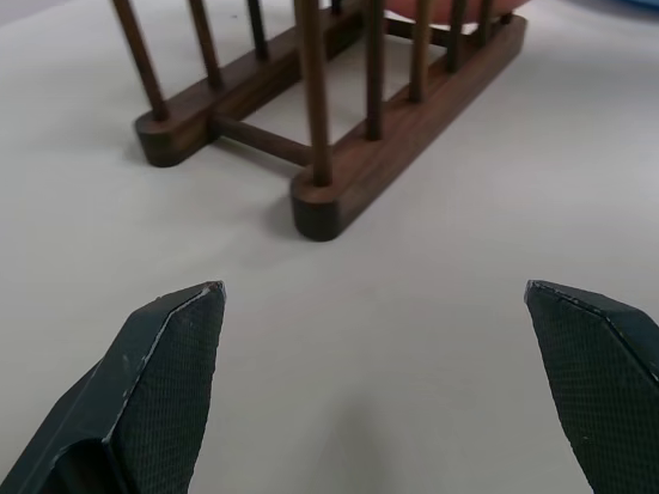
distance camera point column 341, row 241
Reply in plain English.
Relative to the camera, point column 341, row 241 sits at a depth of 19.2 cm.
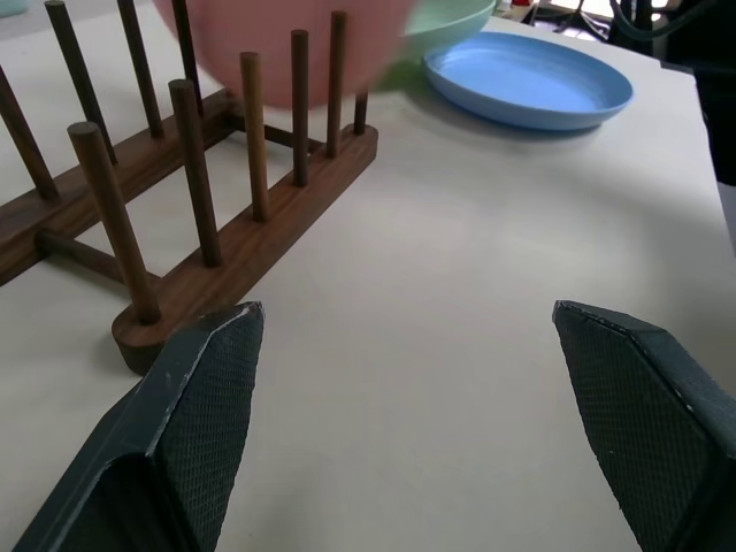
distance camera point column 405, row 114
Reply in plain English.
Relative to the camera, point column 405, row 114 sits at a depth of 36.4 cm.
